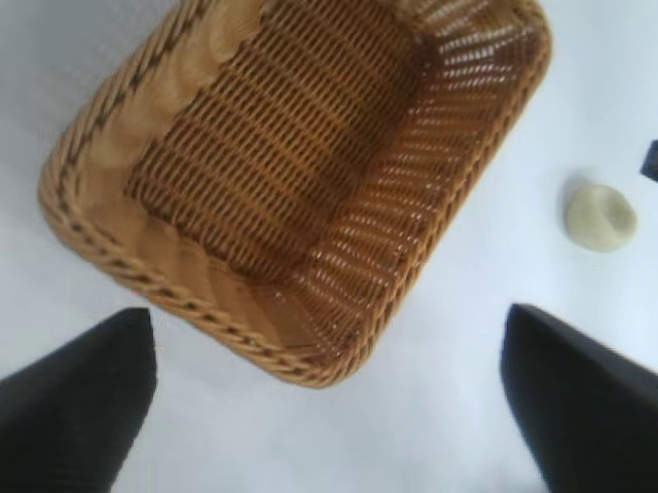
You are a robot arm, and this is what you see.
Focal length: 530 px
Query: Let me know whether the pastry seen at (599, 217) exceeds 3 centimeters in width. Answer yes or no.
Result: yes
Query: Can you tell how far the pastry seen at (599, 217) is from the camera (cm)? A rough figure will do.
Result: roughly 47 centimeters
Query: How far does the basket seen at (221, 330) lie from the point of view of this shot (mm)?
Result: roughly 252 millimeters
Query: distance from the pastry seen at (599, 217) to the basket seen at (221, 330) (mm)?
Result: roughly 368 millimeters
